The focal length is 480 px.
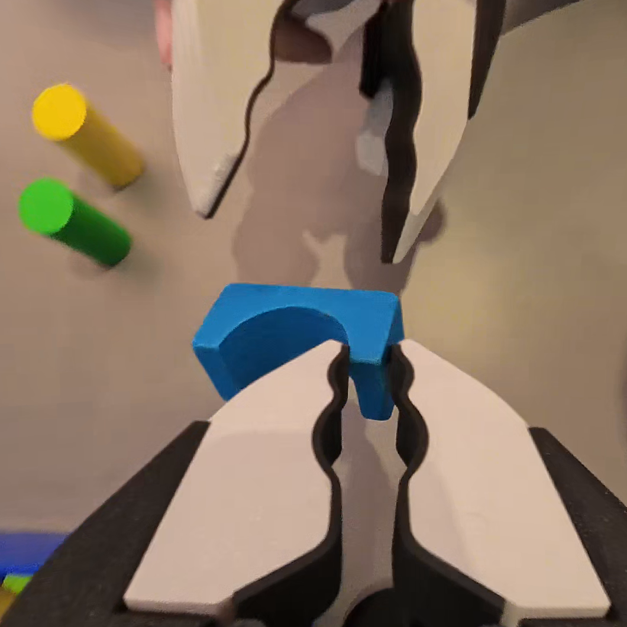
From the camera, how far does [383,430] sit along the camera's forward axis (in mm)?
306

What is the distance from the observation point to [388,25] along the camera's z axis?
0.559 ft

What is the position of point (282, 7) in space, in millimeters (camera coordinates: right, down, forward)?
(-7, -82, 146)

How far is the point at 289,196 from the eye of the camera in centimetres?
34.4

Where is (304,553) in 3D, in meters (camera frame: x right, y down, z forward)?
(-0.001, 0.035, 0.066)

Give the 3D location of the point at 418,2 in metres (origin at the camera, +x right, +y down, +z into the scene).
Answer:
(0.035, -0.096, 0.161)

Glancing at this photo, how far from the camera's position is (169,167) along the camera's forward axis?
36.0 centimetres

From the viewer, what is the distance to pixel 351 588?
0.949 feet

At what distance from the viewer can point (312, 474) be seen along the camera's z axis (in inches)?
3.19

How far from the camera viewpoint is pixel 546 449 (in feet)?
0.27

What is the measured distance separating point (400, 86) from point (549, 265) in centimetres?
19.0

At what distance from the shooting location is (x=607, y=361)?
29.1cm

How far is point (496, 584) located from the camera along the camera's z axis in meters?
0.06

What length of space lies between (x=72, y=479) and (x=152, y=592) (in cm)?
31.0
